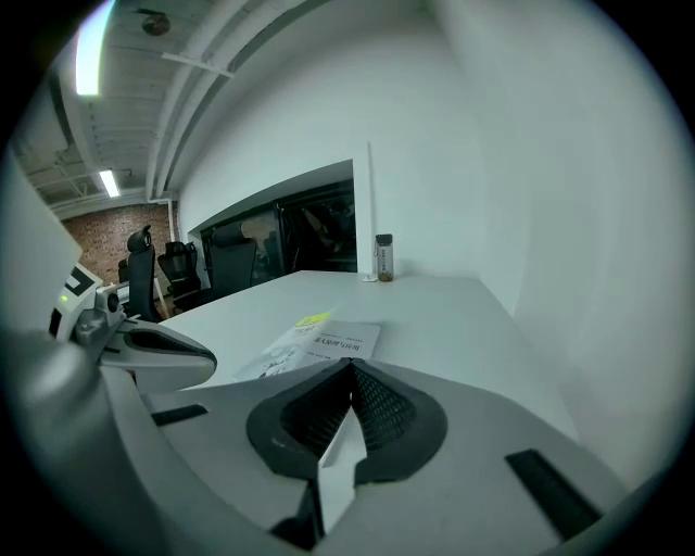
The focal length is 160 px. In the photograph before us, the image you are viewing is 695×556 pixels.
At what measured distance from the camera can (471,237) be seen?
1.968 feet

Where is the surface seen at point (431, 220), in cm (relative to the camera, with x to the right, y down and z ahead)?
(37.1, -26.8, 66.9)

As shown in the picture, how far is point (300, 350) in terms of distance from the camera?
281 millimetres

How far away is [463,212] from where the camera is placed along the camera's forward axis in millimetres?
592

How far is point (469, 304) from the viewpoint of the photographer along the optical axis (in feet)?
1.309

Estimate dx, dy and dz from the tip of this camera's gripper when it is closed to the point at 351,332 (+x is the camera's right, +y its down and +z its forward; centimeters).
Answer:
(1.1, 5.6, 22.5)

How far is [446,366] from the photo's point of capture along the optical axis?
0.217m

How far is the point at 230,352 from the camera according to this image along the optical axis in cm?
27.9

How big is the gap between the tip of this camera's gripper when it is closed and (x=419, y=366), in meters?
0.188

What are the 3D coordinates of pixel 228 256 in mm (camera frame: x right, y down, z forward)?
(-1016, -198, 1192)

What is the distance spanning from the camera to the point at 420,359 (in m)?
0.242

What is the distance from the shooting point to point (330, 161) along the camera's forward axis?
788mm

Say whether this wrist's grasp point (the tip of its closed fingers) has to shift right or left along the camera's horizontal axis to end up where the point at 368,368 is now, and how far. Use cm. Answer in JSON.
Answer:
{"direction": "right", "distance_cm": 1.9}

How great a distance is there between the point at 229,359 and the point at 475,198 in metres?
0.960

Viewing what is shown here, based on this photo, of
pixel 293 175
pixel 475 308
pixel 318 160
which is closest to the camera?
pixel 475 308

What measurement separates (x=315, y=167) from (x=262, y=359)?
3.254 feet

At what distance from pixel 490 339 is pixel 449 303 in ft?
0.588

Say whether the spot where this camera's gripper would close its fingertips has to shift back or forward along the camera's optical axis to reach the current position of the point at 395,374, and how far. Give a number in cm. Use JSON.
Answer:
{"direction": "back", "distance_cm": 2.1}

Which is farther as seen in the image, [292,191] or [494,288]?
[292,191]

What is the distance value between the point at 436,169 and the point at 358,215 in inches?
16.73

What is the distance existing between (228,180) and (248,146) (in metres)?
0.433

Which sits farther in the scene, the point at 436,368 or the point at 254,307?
the point at 254,307

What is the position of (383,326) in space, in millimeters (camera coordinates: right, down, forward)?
(77, 103, 353)

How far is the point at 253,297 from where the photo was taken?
1.996ft

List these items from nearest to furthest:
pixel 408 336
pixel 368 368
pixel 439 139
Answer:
pixel 368 368 → pixel 408 336 → pixel 439 139

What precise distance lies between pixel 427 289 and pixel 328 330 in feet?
1.286

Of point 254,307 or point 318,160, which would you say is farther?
point 318,160
